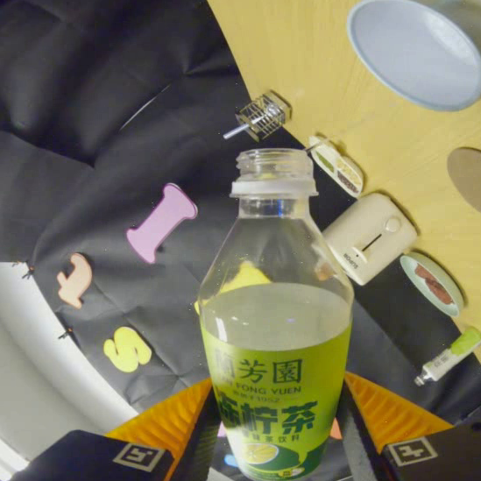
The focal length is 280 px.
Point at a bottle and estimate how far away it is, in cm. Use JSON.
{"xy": [276, 290], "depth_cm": 8.7}
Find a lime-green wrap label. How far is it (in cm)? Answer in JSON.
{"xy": [276, 386], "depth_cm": 8.6}
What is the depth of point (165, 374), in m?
0.94
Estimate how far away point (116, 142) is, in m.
0.83
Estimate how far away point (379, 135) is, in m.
0.33
